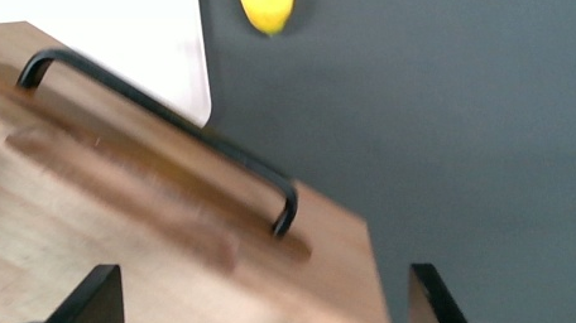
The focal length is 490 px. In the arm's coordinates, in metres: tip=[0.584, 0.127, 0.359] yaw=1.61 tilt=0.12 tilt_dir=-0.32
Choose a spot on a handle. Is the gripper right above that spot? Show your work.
Handle: pixel (34, 71)
Going straight down, the gripper lands at: (276, 188)
Gap right in the image ~ -0.098 m
Gap up in the image ~ 0.057 m
Image right, in the arm's axes = (cos(yaw), sin(yaw)) = (cos(1.61), sin(1.61)) = (-0.039, 0.999)
Image up, in the arm's axes = (-sin(yaw), cos(yaw)) = (-0.999, -0.039)
Move = gap right * image right + gap up * image up = -0.098 * (-0.039, 0.999) + 0.057 * (-0.999, -0.039) = (-0.053, -0.100) m
Target = tip + move = (0.584, 0.127) + (-0.053, -0.100) = (0.531, 0.027) m
Distance to move = sqrt((-0.053)**2 + (-0.100)**2) = 0.113 m
Lined up (within 0.02 m)? 0.113 >= 0.02, so no
